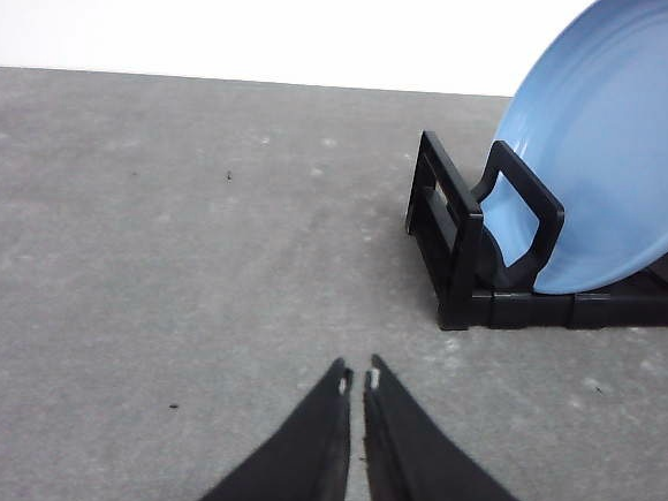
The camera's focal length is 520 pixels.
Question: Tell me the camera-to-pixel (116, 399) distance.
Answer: 25.6 centimetres

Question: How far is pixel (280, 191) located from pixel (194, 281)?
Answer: 13.9 centimetres

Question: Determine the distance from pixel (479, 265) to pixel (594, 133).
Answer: 12.2 centimetres

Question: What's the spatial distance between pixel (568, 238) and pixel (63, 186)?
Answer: 38.1 centimetres

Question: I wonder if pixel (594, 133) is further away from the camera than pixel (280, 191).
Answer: Nope

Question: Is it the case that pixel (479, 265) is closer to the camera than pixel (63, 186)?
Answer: Yep

